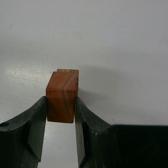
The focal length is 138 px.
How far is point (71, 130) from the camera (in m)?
0.319
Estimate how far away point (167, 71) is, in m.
0.327
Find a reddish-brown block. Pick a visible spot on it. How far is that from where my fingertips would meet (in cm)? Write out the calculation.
Where the fingertips would meet: at (60, 100), depth ≈ 14.9 cm
Reddish-brown block: at (62, 96), depth ≈ 13.6 cm
Ahead = object depth - fingertip depth = 13.6 - 14.9 = -1.3 cm
Right of the fingertips ≈ 0.2 cm
Down from the fingertips ≈ -0.5 cm
Total distance = √(ahead² + right² + down²) = √((-1.3)² + 0.2² + (-0.5)²) = 1.4 cm
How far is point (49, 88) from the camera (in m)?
0.136
